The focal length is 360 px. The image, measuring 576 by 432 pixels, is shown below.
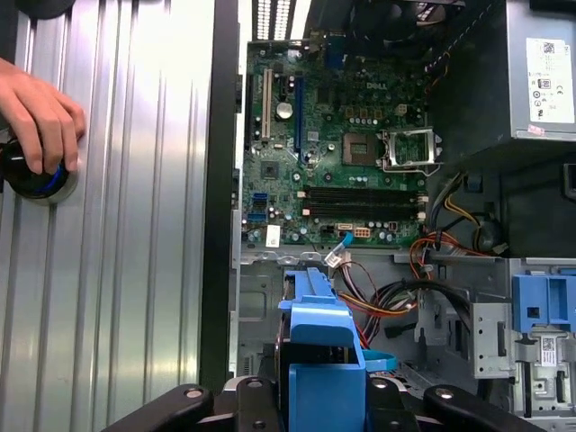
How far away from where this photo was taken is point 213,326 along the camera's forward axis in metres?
0.26

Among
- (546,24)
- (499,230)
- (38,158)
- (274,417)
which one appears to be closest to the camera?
(274,417)

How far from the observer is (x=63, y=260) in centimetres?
41.6

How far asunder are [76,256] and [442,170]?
45.4 cm

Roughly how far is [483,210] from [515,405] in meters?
0.25

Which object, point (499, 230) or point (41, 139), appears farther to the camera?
point (499, 230)

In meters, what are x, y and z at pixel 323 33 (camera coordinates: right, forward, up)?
(0.041, 0.411, 0.218)

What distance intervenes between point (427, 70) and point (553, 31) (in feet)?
0.48

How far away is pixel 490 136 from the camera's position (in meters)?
0.34

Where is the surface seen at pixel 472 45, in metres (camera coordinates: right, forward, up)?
(0.193, 0.369, 0.184)

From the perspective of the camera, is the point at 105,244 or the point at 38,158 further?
the point at 105,244

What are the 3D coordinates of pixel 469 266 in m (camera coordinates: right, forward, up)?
(0.180, 0.351, -0.046)

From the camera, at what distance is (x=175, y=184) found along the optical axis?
1.432ft

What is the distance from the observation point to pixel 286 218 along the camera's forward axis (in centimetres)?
42.2

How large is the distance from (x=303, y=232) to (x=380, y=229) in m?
0.09

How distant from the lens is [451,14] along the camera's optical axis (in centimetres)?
32.9

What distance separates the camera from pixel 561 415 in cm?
29.0

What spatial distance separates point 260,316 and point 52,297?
0.24m

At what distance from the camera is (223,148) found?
26.7 cm

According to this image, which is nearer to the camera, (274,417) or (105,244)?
(274,417)

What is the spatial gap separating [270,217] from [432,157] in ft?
0.67

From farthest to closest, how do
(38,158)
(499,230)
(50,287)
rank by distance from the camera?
(499,230), (50,287), (38,158)

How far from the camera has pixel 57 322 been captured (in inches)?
16.14
